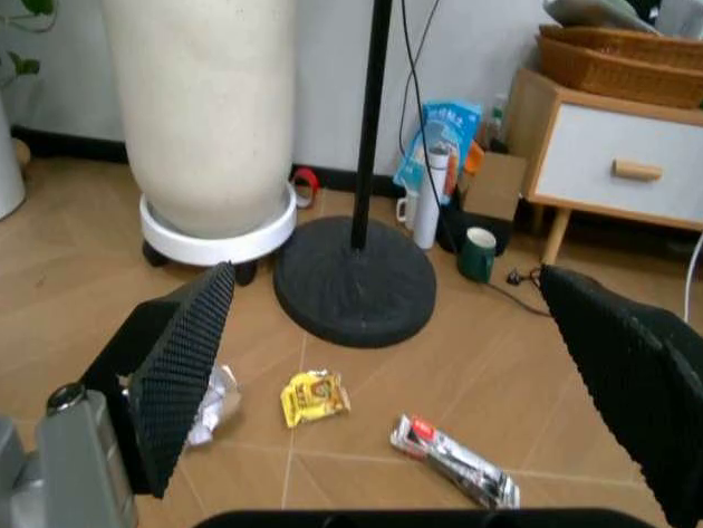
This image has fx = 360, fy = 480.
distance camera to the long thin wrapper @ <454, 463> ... 605 mm
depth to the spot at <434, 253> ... 1100 mm
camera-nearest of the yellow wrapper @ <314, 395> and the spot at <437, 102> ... the yellow wrapper @ <314, 395>
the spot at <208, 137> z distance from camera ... 725 mm
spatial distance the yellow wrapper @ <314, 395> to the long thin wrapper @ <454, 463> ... 268 mm
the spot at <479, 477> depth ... 594 mm
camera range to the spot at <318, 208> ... 1219 mm
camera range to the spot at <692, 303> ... 1078 mm
